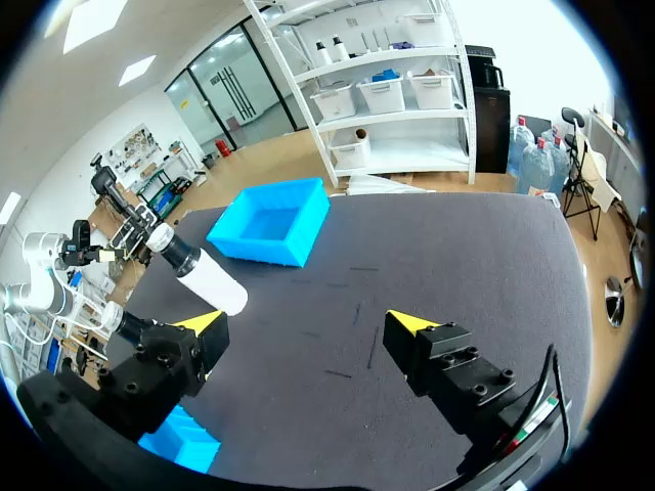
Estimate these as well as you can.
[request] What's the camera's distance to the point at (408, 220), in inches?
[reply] 13.9
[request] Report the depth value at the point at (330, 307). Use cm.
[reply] 30.6
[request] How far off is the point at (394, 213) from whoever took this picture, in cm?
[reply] 37.7
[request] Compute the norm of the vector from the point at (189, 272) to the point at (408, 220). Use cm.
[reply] 36.2
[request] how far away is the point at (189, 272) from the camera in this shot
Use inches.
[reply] 10.6
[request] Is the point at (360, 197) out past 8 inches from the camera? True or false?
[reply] true
